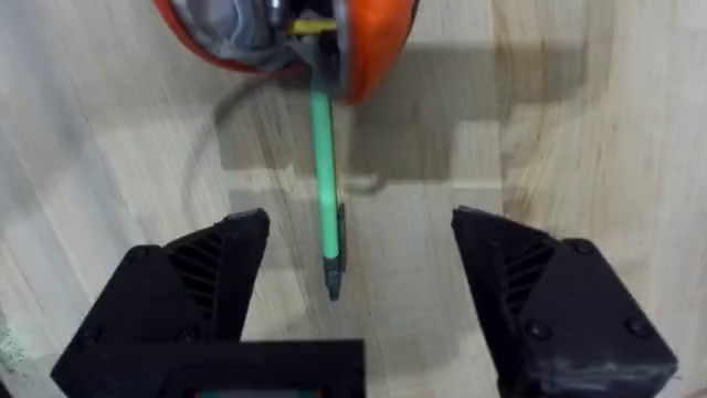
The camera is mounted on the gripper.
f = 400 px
**Question:** What's the range from the camera to the pen seen at (x=323, y=166) in centimeters? Just the number.
**Answer:** 23.3

**Question:** What's the range from the camera to pixel (x=671, y=335) in centimeters? Just the number.
**Answer:** 28.2

**Question:** How far is pixel (x=313, y=219) from me, looking through this camera in centimeters? Just the number.
**Answer:** 25.2

**Question:** I want to know how far pixel (x=652, y=365) is from the camera. In centimeters, please. Just the number.
**Answer:** 9.8

**Question:** How much distance separates the camera from pixel (x=229, y=144) in centimeters? Just the number.
**Answer:** 23.5

**Question:** What's the spatial distance between pixel (x=229, y=144) and pixel (x=689, y=216) in centimeters? Just the number.
**Answer:** 28.3

**Question:** distance camera pixel (x=521, y=73)
In centimeters, please. Just the number.
**Answer:** 21.9

